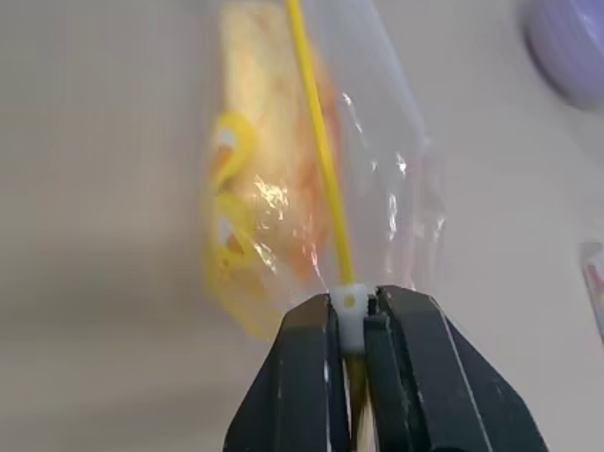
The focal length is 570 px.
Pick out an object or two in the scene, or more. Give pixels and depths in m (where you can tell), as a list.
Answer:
- orange snack [260, 194]
- small white zip slider [347, 300]: 0.092 m

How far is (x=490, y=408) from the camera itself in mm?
64

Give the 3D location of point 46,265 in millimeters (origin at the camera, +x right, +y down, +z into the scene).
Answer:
(-79, 12, 172)

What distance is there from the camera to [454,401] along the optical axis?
0.211 feet

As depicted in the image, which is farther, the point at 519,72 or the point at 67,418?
the point at 519,72

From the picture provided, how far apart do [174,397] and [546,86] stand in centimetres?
44.8

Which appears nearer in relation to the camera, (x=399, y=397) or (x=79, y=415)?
(x=399, y=397)

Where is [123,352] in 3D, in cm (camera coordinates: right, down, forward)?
(-5.6, 4.0, 17.5)

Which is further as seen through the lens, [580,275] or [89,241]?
[580,275]

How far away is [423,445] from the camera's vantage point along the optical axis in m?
0.06

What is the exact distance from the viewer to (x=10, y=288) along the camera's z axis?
0.535ft

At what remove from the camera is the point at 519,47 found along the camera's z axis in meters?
0.50

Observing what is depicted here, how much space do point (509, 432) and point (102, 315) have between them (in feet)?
0.47

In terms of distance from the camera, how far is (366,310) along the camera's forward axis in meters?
0.09

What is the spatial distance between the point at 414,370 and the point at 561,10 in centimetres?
46.7

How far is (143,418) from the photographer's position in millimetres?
170

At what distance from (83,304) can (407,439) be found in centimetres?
13.6

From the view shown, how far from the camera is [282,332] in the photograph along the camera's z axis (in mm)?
80
